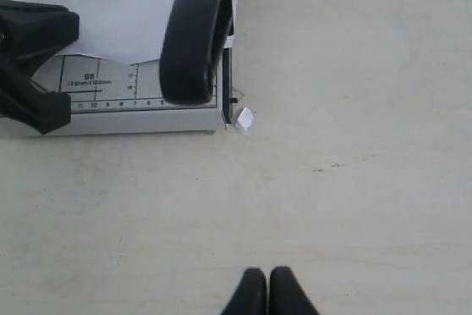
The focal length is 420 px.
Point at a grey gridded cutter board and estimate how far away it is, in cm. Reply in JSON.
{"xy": [117, 99], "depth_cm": 31.2}
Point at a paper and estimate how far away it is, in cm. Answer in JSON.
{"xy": [123, 31], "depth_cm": 33.0}
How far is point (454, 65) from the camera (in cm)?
35.0
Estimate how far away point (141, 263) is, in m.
0.31
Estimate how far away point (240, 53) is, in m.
0.36
